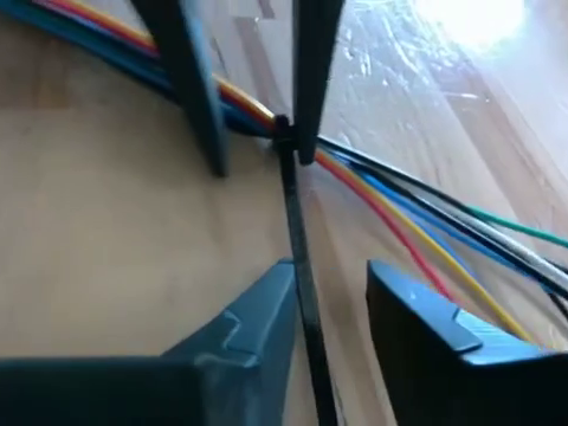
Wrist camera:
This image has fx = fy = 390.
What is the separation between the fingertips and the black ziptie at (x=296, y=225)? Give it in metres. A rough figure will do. Around 0.02 metres
